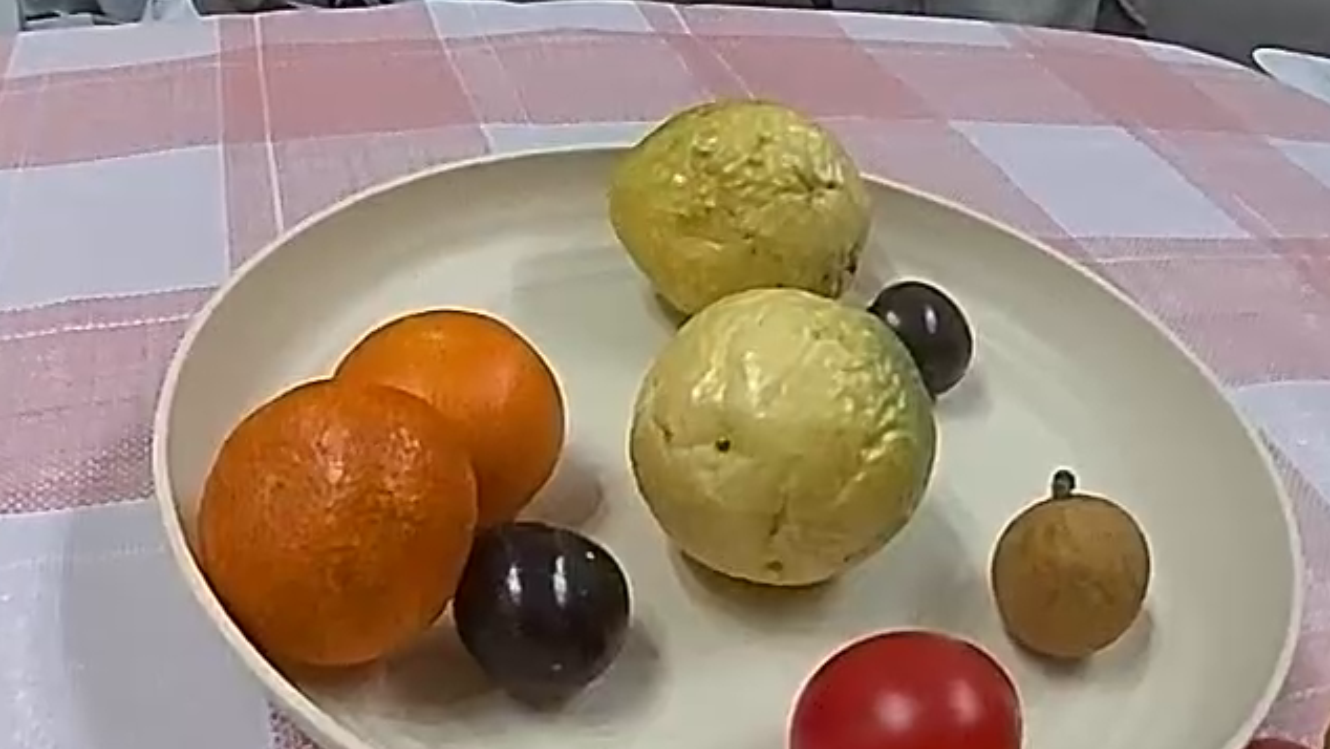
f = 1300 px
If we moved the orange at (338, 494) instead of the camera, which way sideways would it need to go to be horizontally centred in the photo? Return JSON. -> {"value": "right"}
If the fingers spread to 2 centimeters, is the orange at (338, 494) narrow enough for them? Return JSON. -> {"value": false}
